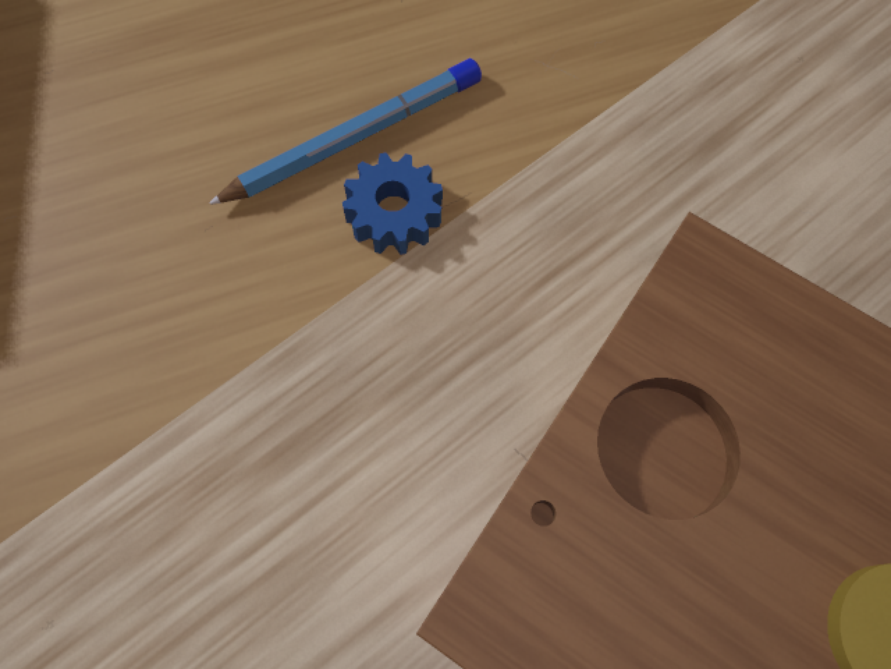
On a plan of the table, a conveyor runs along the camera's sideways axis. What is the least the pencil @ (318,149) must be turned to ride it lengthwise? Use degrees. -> 32
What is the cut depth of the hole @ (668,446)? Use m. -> 0.010
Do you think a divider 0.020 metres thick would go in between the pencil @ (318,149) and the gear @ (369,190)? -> no
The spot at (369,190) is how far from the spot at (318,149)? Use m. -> 0.025
